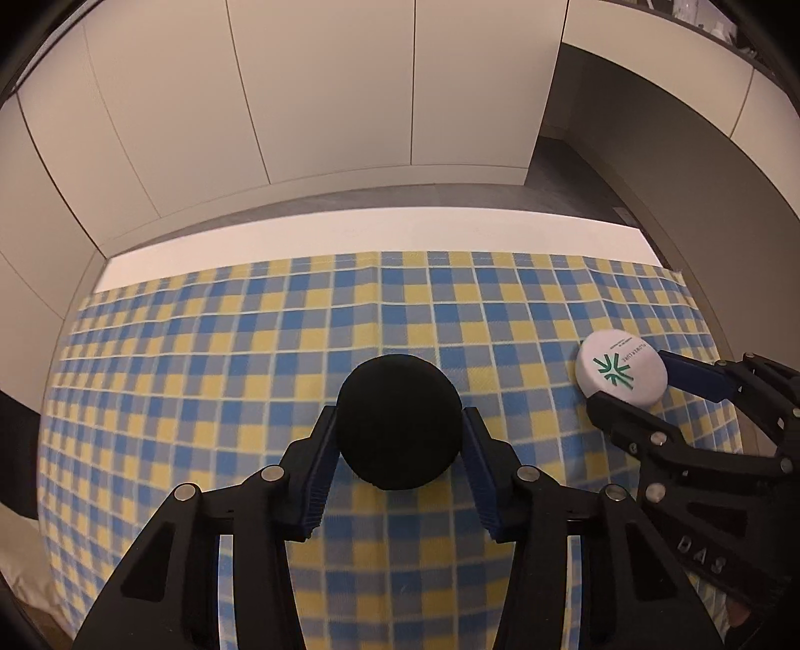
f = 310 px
Would the black round sponge-like puff turn out too wide for fingers spreading to 3 in? Answer: No.
To reach the white compact, which way would the black round sponge-like puff need to slide across the image, right or left? Answer: Right.
